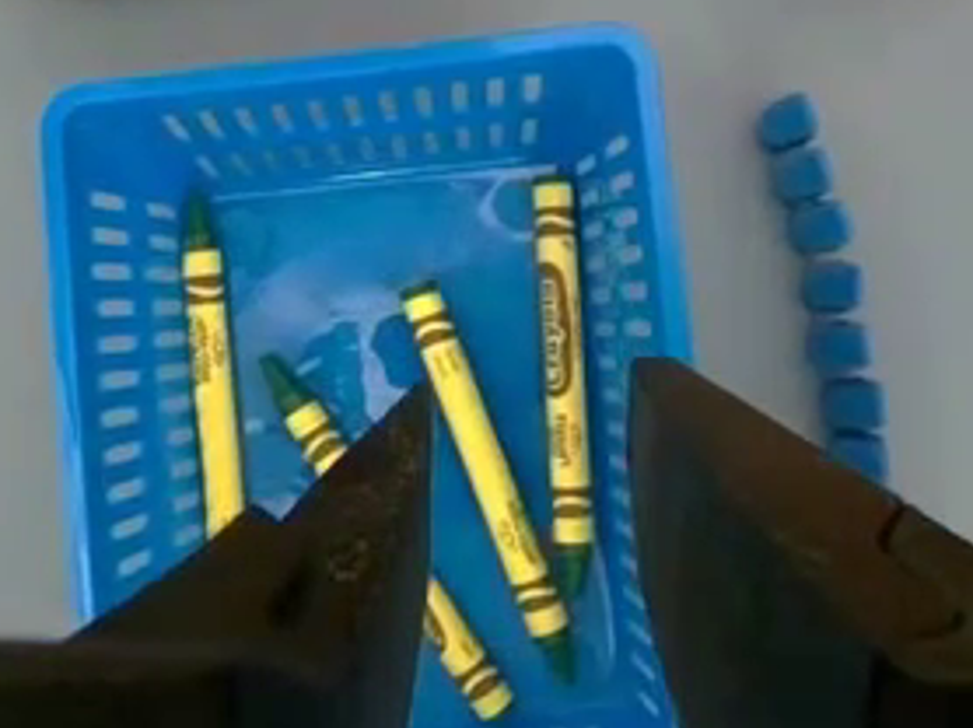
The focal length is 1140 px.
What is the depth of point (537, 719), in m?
0.243
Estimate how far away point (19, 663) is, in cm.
3.5
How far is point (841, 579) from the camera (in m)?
0.064
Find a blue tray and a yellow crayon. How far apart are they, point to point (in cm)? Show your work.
Blue tray: pixel (365, 155), depth ≈ 24.5 cm
Yellow crayon: pixel (537, 600), depth ≈ 24.1 cm
Difference across the image ≈ 10.2 cm
Depth difference = 24.5 - 24.1 = 0.4 cm
Straight-line distance = √(difference across the image² + depth difference²) = √(10.2² + 0.4²) = 10.2 cm
